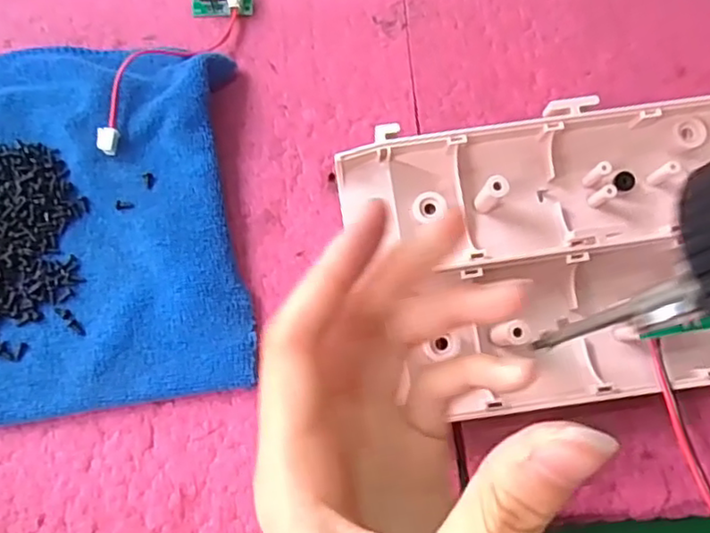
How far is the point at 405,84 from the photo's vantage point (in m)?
0.29

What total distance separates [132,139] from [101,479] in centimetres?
13.8

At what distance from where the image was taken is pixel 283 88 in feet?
0.95

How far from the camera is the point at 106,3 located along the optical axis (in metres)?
0.32

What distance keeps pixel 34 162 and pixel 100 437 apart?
0.12 metres

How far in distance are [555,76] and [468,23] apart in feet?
0.16

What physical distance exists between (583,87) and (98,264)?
0.22 meters

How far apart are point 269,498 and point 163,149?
0.17 m

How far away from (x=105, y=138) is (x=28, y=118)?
0.04 m

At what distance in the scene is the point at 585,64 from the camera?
0.953 feet

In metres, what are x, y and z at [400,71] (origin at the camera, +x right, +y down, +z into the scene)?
(0.020, -0.088, 0.292)

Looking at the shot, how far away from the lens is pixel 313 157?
27.6 cm

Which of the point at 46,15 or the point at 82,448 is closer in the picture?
the point at 82,448

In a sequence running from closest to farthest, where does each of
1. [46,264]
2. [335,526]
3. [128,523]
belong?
[335,526] < [128,523] < [46,264]

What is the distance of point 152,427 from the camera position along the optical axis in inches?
9.15

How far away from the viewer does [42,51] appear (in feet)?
0.97

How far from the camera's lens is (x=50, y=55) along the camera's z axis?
0.29 metres

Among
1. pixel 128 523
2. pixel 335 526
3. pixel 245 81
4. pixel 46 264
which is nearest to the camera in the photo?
pixel 335 526

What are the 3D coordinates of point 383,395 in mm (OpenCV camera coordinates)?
(8, 37, 186)

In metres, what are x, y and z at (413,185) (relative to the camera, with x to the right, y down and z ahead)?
(0.023, -0.033, 0.260)

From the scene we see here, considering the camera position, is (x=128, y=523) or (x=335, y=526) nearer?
(x=335, y=526)

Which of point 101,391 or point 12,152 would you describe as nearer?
point 101,391

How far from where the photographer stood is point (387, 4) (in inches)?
12.10
